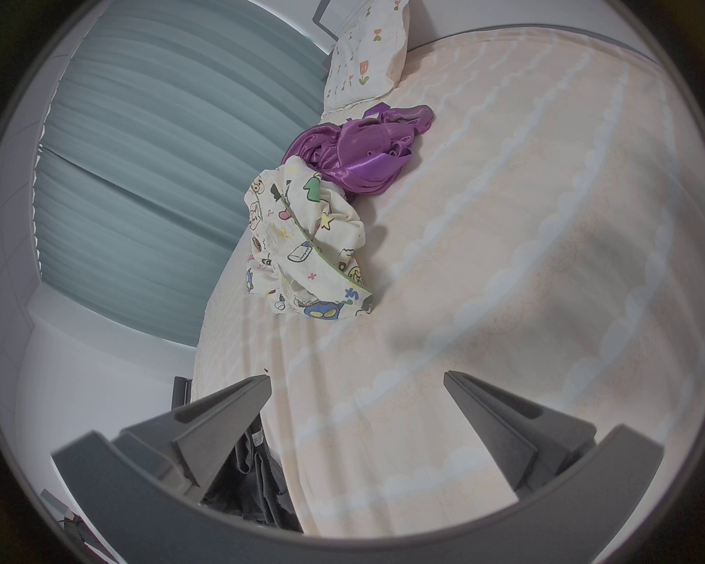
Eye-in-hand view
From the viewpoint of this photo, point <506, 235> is 11 centimetres away.
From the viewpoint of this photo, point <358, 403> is 15 centimetres away.
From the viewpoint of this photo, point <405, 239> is 18 centimetres away.
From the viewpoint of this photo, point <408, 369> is 13 centimetres away.
